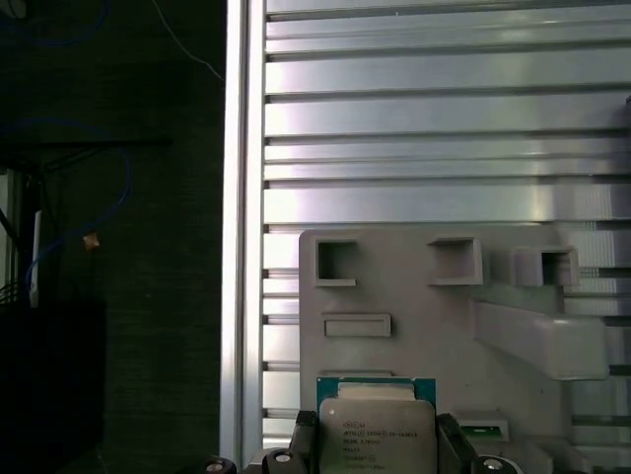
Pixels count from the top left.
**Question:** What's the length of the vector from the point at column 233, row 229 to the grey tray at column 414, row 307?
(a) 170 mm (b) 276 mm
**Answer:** (a) 170 mm

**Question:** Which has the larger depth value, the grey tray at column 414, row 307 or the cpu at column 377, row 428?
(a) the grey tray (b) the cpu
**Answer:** (a) the grey tray

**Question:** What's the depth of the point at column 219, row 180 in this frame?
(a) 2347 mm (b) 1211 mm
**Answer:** (b) 1211 mm

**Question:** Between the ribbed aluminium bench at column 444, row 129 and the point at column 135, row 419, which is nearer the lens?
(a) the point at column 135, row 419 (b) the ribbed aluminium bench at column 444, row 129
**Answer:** (b) the ribbed aluminium bench at column 444, row 129

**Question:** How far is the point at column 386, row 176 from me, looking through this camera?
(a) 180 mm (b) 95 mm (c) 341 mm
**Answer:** (c) 341 mm

